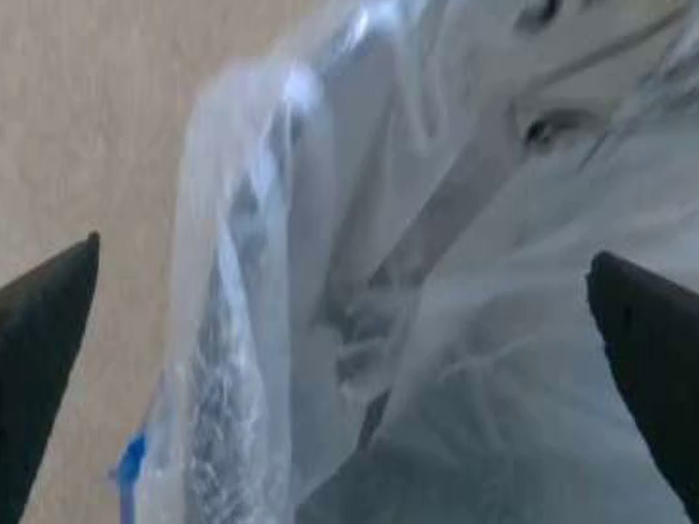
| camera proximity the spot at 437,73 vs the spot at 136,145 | spot at 437,73 |
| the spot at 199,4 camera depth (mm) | 465 |
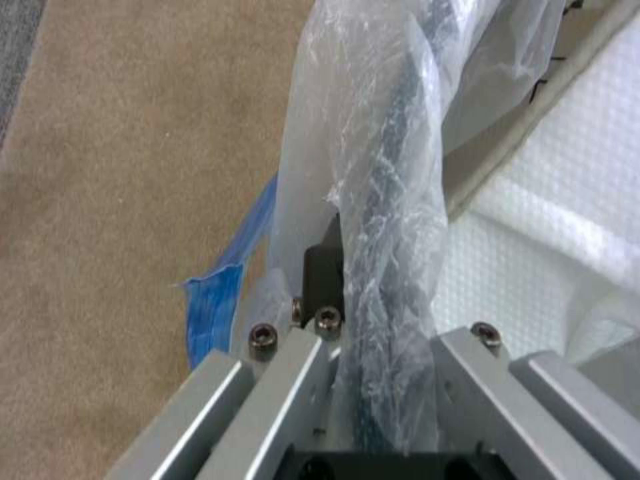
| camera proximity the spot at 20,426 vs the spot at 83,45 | spot at 20,426 |
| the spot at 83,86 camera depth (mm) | 445 |
